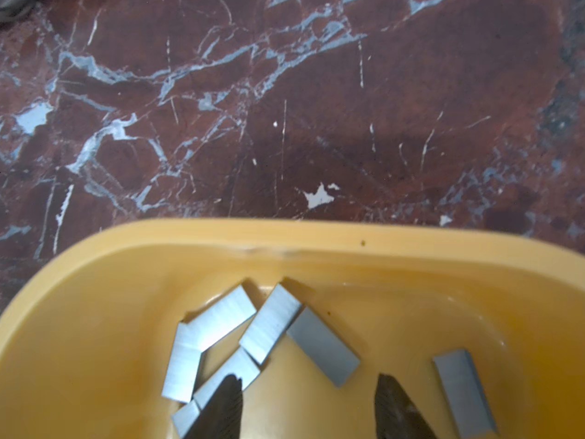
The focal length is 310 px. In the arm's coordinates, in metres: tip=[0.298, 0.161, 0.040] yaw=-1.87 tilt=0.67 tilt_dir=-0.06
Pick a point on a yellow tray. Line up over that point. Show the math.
Yellow tray: at (81, 319)
Going straight down, the gripper lands at: (314, 362)
Gap right in the picture ~ -0.059 m
Gap up in the picture ~ 0.021 m
Picture right, in the arm's axes = (cos(yaw), sin(yaw)) = (cos(-1.87), sin(-1.87)) = (-0.295, -0.956)
Picture up, in the arm's axes = (-sin(yaw), cos(yaw)) = (0.956, -0.295)
Move = gap right * picture right + gap up * picture up = -0.059 * (-0.295, -0.956) + 0.021 * (0.956, -0.295) = (0.037, 0.050) m
Goal = tip + move = (0.298, 0.161) + (0.037, 0.050) = (0.335, 0.211) m
Length of the move = sqrt(0.037**2 + 0.050**2) = 0.062 m
Lined up already (within 0.02 m)? 0.062 >= 0.02, so no
